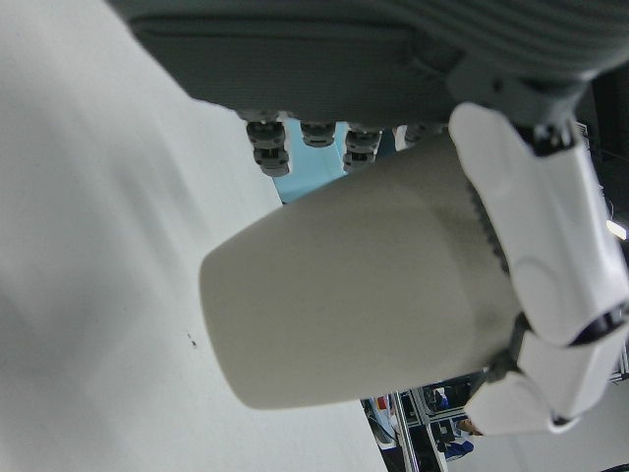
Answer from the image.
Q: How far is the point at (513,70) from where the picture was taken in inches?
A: 2.5 inches.
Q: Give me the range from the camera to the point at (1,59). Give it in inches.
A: 7.4 inches.
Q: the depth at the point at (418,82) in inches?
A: 3.2 inches.
